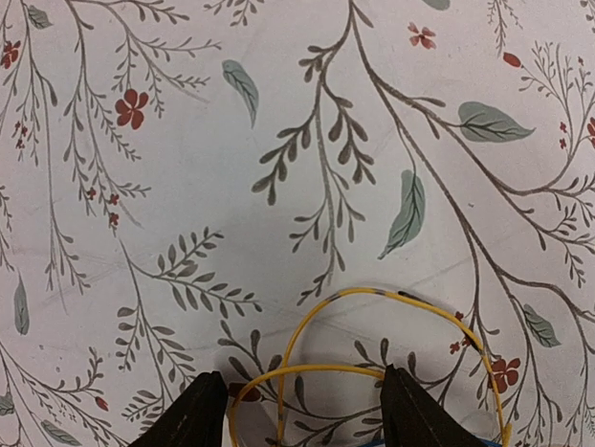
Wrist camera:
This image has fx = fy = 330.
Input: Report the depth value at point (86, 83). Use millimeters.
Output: Approximately 96 millimeters.
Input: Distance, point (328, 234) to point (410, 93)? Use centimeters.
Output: Best guess: 5.2 centimeters.
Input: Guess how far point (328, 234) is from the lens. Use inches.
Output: Its depth is about 3.8 inches.
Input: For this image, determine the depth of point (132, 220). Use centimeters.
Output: Looks like 9.7 centimeters.
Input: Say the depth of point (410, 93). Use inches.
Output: Looks like 3.7 inches.
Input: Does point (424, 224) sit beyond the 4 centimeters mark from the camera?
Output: yes
